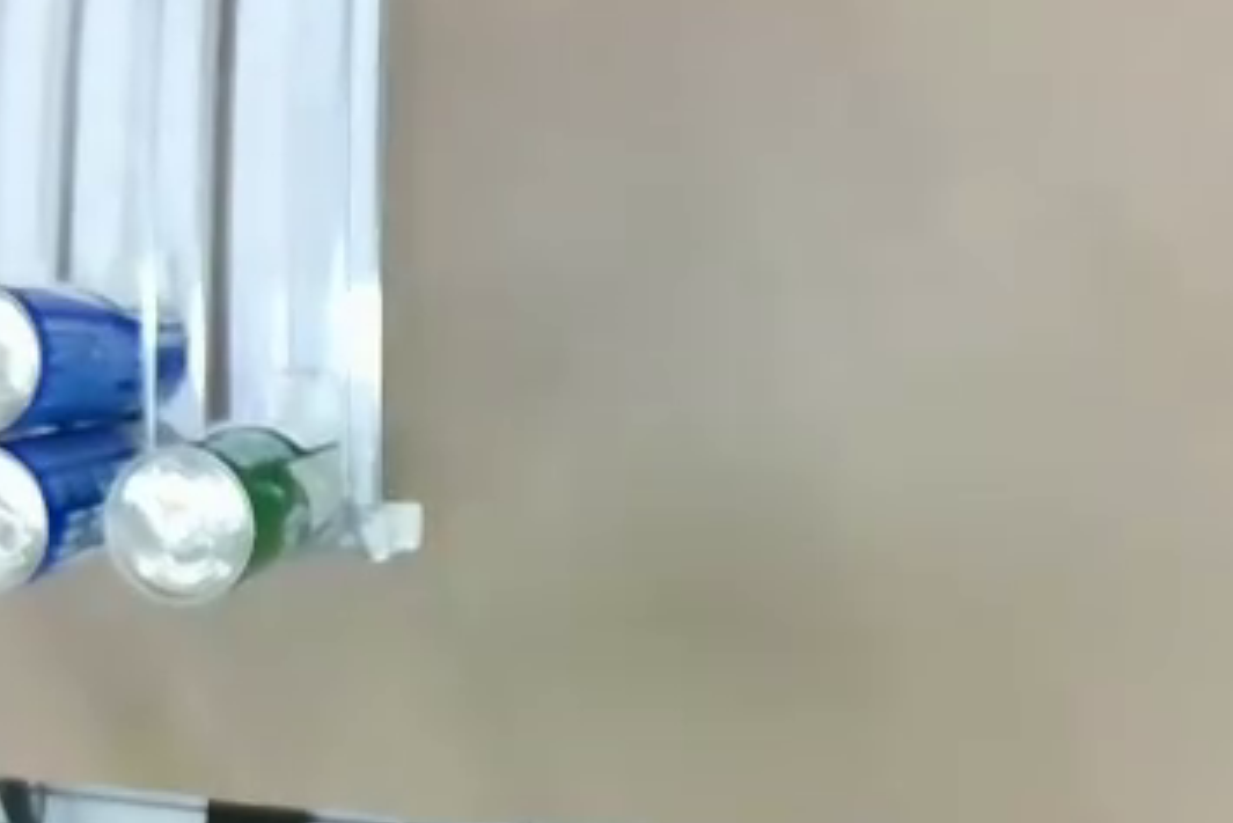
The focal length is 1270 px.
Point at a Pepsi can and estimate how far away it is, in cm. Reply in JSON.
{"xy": [8, 508], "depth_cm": 39.7}
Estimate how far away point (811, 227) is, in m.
0.496
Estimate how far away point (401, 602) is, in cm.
53.9
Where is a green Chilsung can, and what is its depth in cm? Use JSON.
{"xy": [203, 515], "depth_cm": 39.1}
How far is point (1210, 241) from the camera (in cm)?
47.8
